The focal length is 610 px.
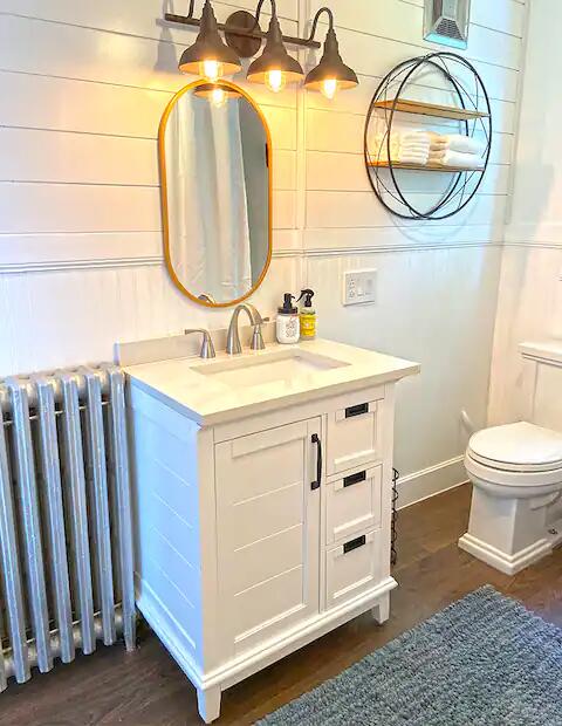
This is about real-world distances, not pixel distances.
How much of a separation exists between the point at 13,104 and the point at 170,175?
0.45 m

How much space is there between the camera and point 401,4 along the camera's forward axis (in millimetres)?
2256

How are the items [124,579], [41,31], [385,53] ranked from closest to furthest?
[41,31] < [124,579] < [385,53]

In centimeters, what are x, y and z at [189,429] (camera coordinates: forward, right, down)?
(150, -23, 16)

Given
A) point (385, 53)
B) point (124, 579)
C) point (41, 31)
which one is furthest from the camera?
point (385, 53)

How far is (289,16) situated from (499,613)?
2.12 meters

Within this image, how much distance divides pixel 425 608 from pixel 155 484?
1.05 meters

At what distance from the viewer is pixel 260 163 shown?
2.02 meters

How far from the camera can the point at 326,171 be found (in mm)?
2193

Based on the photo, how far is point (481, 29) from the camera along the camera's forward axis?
2.54m

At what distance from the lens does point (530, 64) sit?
269 cm

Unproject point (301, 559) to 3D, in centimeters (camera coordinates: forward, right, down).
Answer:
(175, 6, 57)

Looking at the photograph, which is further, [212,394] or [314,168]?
[314,168]

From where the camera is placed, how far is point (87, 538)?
1730 millimetres

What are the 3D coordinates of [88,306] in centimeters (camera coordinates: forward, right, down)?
(177, -56, -17)

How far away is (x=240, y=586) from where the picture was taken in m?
1.63

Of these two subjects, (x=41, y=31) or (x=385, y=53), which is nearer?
(x=41, y=31)

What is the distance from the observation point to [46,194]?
1.64m

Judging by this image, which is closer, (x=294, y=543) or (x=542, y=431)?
(x=294, y=543)

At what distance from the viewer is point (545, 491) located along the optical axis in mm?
2262

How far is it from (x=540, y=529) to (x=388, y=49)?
1932mm

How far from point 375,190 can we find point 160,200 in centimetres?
91

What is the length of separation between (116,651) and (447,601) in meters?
1.12
